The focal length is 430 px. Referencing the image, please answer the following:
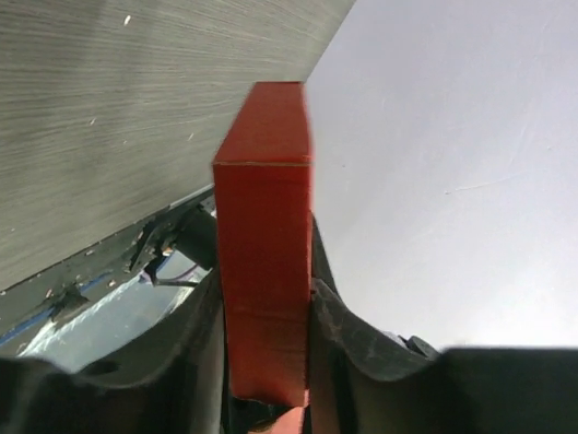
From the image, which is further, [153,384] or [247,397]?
[247,397]

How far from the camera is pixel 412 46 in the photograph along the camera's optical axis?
685 millimetres

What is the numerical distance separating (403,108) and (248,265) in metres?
0.660

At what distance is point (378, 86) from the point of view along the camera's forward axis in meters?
0.713

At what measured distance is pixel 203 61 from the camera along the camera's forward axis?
13.12 inches

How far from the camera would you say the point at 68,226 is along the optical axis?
302mm

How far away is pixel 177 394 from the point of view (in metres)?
0.077

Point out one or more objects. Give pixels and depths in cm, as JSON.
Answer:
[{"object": "box", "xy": [263, 214], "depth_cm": 10.7}]

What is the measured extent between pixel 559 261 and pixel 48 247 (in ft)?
2.475

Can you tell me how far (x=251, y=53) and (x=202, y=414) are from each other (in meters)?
0.373

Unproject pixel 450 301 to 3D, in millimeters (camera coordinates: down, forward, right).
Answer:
(153, 786, 294)

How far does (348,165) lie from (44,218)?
1.867 ft

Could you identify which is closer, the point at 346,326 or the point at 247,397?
the point at 346,326

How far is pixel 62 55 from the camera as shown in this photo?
196 mm

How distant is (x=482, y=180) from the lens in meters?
0.717

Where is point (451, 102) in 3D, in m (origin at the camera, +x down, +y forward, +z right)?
(-0.183, 0.696, 0.259)

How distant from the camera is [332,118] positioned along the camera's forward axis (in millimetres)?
745

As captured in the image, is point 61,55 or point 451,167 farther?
point 451,167
